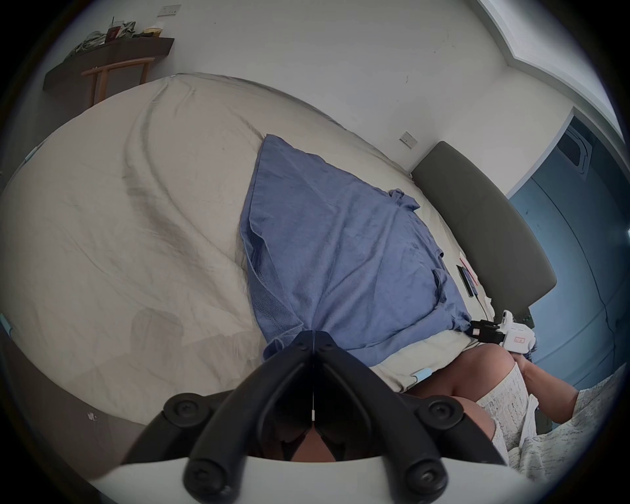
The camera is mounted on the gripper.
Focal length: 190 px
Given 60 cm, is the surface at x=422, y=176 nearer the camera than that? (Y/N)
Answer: N
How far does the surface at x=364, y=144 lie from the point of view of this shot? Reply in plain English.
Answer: It's roughly 111.5 cm from the lens.
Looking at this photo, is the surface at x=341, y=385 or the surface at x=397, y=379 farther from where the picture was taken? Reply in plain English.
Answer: Farther: the surface at x=397, y=379
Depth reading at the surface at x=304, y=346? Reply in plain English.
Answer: About 9.1 cm.
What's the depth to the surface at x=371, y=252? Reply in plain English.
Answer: I'd estimate 33.0 cm.
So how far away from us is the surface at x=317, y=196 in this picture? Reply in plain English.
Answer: The depth is 34.6 cm.
